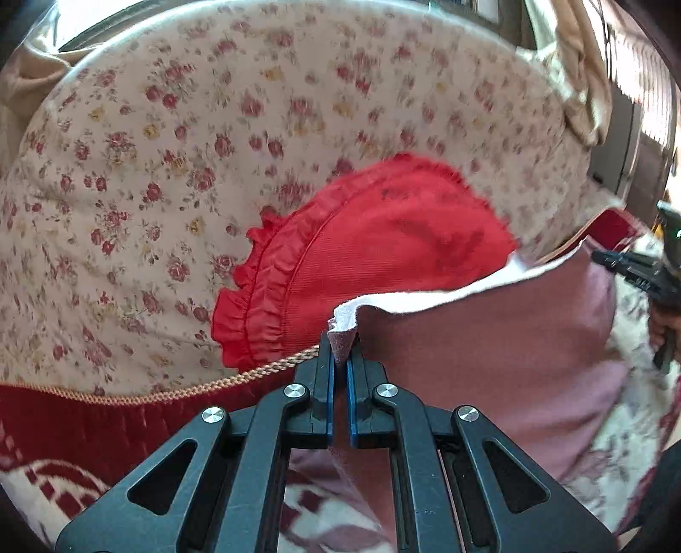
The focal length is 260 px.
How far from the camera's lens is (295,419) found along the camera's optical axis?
67mm

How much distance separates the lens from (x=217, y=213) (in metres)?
0.281

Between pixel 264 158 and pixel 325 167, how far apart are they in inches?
3.09

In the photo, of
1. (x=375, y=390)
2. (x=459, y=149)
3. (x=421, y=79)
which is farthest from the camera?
(x=459, y=149)

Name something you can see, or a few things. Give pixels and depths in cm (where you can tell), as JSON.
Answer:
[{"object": "red ruffled cushion", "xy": [375, 255], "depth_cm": 23.2}, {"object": "small mauve-pink cloth", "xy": [490, 353]}, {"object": "large floral pillow", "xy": [213, 149], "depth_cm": 26.4}]

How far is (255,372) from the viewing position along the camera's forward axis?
223 mm

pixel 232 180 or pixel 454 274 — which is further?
pixel 232 180

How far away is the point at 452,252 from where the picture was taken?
0.823 ft

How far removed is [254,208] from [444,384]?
0.864 ft

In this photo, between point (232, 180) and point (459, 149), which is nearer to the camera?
point (232, 180)

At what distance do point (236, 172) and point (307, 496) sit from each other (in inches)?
13.88

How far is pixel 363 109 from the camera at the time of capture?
0.302 metres

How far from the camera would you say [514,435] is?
0.140m

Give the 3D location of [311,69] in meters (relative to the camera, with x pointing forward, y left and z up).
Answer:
(0.260, 0.034, 0.272)

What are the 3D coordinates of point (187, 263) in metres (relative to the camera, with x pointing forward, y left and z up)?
(0.276, 0.178, 0.019)

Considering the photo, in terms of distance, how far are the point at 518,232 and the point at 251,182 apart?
1.505 ft

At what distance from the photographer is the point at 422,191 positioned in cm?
26.1

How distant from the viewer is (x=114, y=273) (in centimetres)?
24.5
